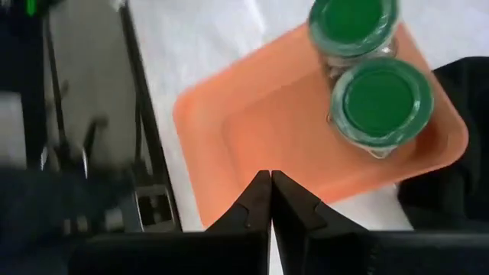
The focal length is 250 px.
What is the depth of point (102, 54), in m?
0.39
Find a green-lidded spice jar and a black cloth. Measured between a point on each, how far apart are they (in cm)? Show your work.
Green-lidded spice jar: pixel (380, 109), depth ≈ 11.9 cm
Black cloth: pixel (444, 195), depth ≈ 17.3 cm
Gap across the image ≈ 9.2 cm
Depth gap = 17.3 − 11.9 = 5.4 cm
Straight-line distance = √(gap across the image² + depth gap²) = √(9.2² + 5.4²) = 10.7 cm
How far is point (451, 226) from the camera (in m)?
0.17
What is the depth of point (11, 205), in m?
0.44
